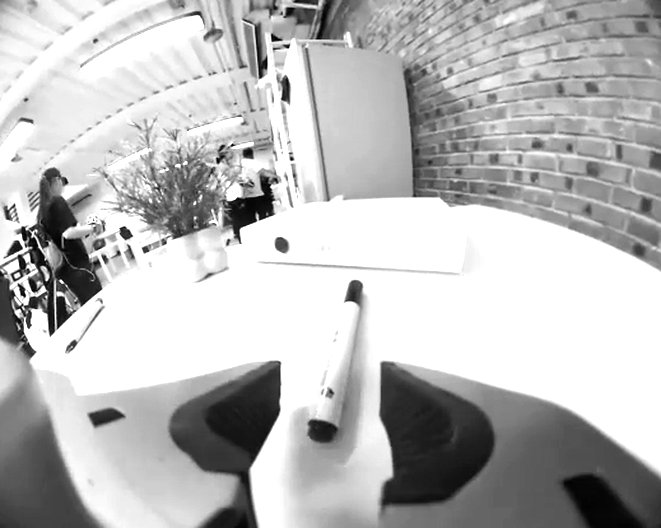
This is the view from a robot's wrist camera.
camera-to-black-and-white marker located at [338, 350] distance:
129 mm
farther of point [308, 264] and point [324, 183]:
Point [324, 183]
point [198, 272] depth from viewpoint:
291 mm
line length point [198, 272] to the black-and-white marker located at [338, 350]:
285 mm
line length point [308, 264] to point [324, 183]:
670 mm
